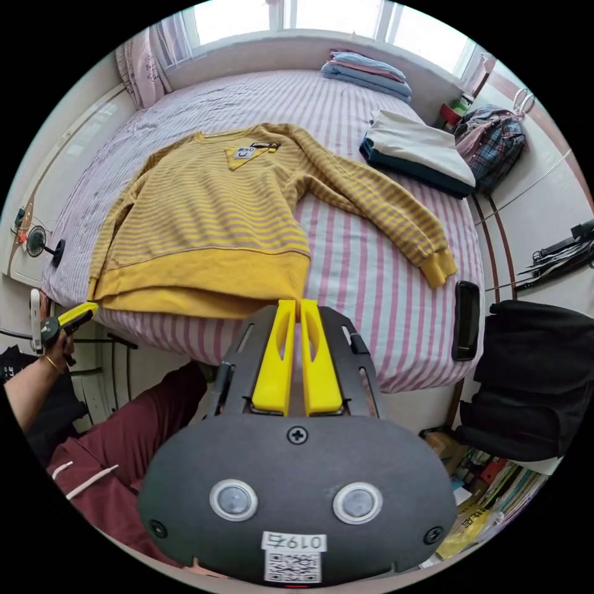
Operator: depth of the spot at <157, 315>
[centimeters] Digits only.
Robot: 28.7
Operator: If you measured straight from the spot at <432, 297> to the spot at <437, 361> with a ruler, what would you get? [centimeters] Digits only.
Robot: 13.7
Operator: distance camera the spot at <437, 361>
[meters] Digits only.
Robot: 0.286
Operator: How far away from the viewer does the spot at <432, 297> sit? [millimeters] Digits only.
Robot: 300
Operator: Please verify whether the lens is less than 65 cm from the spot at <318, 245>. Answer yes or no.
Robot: yes
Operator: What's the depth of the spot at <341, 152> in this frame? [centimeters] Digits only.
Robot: 36.2
